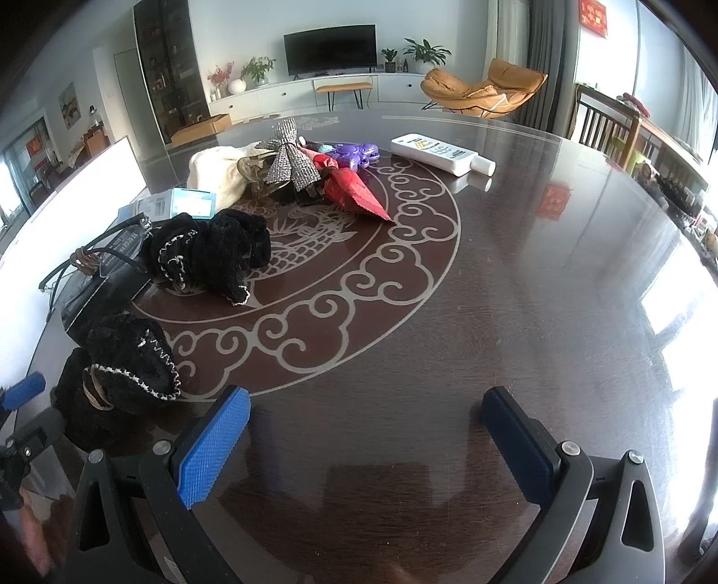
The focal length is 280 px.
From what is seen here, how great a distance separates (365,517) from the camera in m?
0.086

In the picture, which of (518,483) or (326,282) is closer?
(518,483)

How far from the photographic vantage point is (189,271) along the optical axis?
0.144m

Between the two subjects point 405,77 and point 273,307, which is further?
point 405,77

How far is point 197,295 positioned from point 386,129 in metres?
0.336

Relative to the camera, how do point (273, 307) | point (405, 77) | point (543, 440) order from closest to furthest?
point (543, 440), point (273, 307), point (405, 77)

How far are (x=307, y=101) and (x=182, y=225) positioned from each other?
2.840 meters

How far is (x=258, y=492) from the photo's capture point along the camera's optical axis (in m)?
0.092

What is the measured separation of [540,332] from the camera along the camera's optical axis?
131 mm

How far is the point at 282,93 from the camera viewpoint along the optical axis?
2.060 metres

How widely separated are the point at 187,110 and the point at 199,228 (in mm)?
3566

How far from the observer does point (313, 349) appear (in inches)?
5.29

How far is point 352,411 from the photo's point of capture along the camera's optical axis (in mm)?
115

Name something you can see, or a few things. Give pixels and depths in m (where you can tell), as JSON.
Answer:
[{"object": "brown hair tie", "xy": [85, 261]}, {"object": "pale scrollwork medallion", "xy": [359, 287], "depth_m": 0.157}, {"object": "light blue carton", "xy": [178, 203], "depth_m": 0.148}]

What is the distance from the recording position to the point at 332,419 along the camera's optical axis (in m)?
0.113

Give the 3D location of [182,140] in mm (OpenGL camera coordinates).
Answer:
(-1903, 1760, -2043)

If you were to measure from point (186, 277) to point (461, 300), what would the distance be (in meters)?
0.167

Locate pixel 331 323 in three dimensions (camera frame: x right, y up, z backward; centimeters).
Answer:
(-1.7, -0.8, -14.3)
